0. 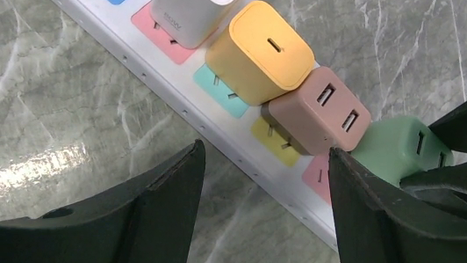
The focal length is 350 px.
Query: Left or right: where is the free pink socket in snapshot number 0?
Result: left
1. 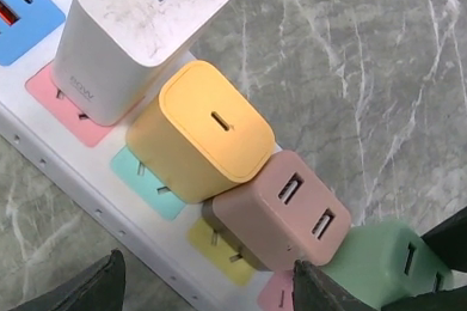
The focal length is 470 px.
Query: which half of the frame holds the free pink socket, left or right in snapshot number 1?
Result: left
